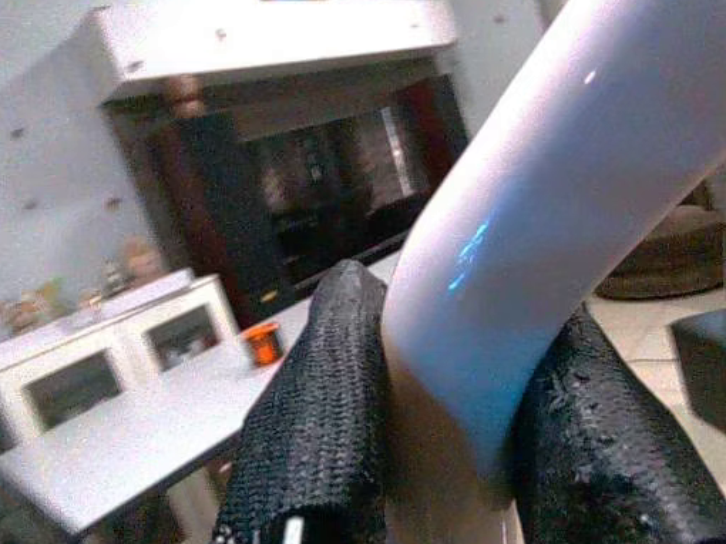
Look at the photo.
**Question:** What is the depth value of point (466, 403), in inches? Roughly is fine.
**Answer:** 3 inches

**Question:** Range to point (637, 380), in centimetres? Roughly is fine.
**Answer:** 7 centimetres

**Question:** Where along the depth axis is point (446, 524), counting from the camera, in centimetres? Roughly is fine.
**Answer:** 8 centimetres

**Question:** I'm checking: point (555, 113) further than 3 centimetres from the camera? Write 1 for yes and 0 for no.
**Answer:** 1

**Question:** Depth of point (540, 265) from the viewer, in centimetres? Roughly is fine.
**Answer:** 6 centimetres

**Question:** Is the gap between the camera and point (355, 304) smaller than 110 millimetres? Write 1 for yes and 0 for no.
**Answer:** 1

